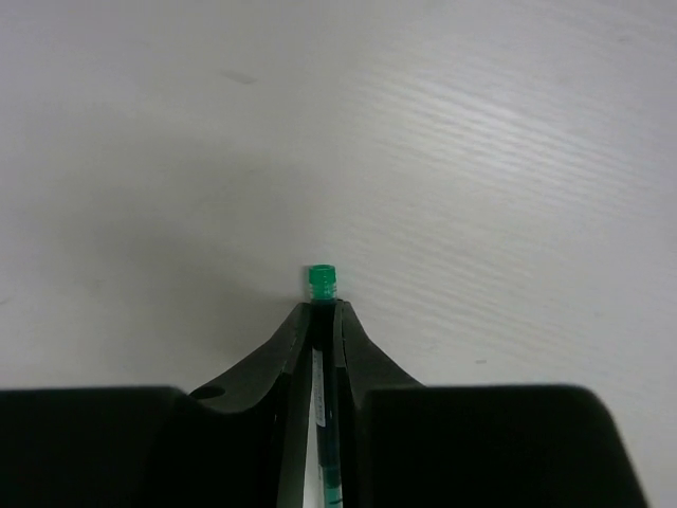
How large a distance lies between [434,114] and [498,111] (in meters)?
0.022

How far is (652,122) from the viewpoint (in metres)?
0.141

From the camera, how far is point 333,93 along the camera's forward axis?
135 mm

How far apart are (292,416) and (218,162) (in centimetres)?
8.7

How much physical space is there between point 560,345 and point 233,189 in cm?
13.3

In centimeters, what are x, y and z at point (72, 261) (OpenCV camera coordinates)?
(-9.2, 0.2, 14.3)

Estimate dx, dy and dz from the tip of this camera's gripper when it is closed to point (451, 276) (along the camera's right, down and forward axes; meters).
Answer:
(0.045, -0.012, 0.001)

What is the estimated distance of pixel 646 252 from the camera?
0.151m

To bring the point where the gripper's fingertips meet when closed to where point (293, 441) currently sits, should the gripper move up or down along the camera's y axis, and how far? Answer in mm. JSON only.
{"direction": "down", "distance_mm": 20}

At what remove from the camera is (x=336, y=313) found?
0.131 meters

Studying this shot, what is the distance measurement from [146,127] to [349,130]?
0.216ft

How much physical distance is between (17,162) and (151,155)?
44 mm

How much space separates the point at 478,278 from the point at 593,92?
7.3cm

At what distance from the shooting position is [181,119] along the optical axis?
134 millimetres

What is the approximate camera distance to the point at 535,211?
0.479 ft

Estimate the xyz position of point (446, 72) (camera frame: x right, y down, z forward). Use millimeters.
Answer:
(34, -60, 135)

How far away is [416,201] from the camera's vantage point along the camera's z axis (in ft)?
0.470

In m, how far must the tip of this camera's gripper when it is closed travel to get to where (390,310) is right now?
0.023

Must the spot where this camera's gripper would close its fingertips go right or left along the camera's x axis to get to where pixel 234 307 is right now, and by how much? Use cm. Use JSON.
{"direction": "left", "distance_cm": 3.3}

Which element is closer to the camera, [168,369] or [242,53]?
[242,53]

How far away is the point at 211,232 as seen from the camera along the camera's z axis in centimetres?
14.3

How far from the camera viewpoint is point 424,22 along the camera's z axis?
13.1cm

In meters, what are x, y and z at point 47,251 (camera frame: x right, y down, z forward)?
(-0.100, -0.002, 0.142)

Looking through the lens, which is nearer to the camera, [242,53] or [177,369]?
[242,53]
